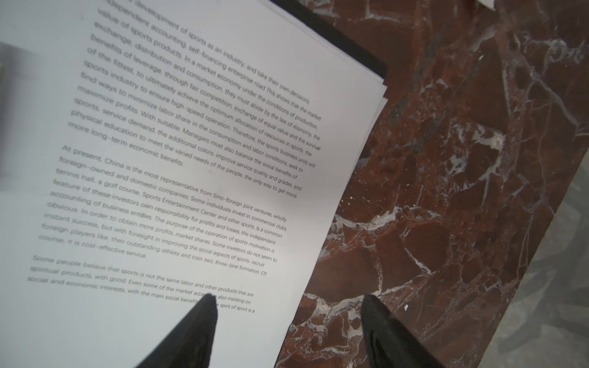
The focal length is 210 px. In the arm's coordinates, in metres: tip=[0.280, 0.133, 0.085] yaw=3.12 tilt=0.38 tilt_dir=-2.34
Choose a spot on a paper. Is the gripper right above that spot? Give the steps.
Paper: at (146, 215)
Where the gripper would land: (260, 237)
Error right in the image ≈ -0.074 m
Error up in the image ≈ 0.024 m
Image right, in the arm's axes = (cos(yaw), sin(yaw)) = (cos(3.12), sin(3.12)) = (-1.000, 0.022)
Image up, in the arm's axes = (-sin(yaw), cos(yaw)) = (-0.022, -1.000)
Move = error right × image right + error up × image up = -0.074 × (-1.000, 0.022) + 0.024 × (-0.022, -1.000) = (0.073, -0.026) m
Goal = tip + move = (0.280, 0.133) + (0.073, -0.026) = (0.353, 0.107) m
Distance to move = √(0.073² + (-0.026)²) = 0.077 m
Lined up (within 0.02 m)? 0.077 ≥ 0.02, so no
